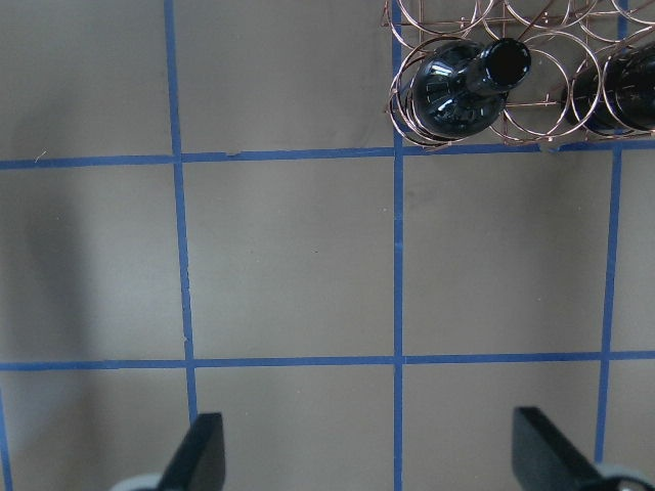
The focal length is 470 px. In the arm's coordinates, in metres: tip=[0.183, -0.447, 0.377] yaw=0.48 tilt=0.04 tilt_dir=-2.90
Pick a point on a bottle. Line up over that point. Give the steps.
Bottle: at (463, 82)
Going straight down, the gripper lands at: (353, 268)
Error right in the picture ≈ 0.072 m
Error up in the picture ≈ 0.153 m
Picture right, in the arm's axes = (cos(yaw), sin(yaw)) = (cos(0.48), sin(0.48)) = (0.887, 0.462)
Picture up, in the arm's axes = (-sin(yaw), cos(yaw)) = (-0.462, 0.887)
Move = error right × picture right + error up × picture up = 0.072 × (0.887, 0.462) + 0.153 × (-0.462, 0.887) = (-0.007, 0.169) m
Goal = tip + move = (0.183, -0.447) + (-0.007, 0.169) = (0.176, -0.278) m
Length of the move = √((-0.007)² + 0.169²) = 0.169 m
Lined up before the move (within 0.02 m)? 0.169 ≥ 0.02, so no
